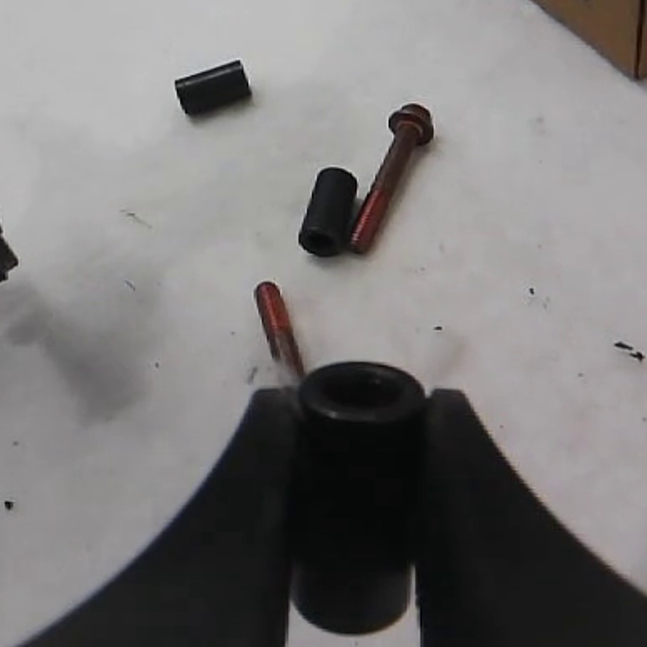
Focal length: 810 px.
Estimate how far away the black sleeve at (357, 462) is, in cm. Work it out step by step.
Physical span ≈ 3.6 cm
Edge pixels: (346, 634), (365, 362)
Span in pixels = sqrt((365 - 346)^2 + (634 - 362)^2) = 273 px
Distance = focal length * physical span / span in pixels = 810 * 3.6 / 273 = 10.7 cm
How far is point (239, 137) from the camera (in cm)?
37.9
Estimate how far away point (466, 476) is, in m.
0.091
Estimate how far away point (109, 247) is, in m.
0.345
